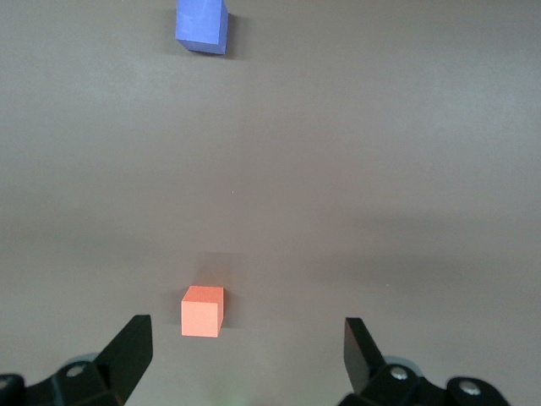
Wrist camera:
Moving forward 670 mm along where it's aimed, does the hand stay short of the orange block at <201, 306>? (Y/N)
N
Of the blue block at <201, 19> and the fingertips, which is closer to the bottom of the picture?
The fingertips are nearer the bottom of the picture than the blue block at <201, 19>.
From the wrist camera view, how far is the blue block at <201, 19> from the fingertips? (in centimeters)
42.0 cm away.
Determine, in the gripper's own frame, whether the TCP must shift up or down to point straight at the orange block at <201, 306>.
It's down in the gripper's frame.
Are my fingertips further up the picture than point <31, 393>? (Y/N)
Y.
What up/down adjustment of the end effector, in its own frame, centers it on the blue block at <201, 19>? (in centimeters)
It's 27.5 cm up.
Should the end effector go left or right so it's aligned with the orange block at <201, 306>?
Pretty sure it's left.
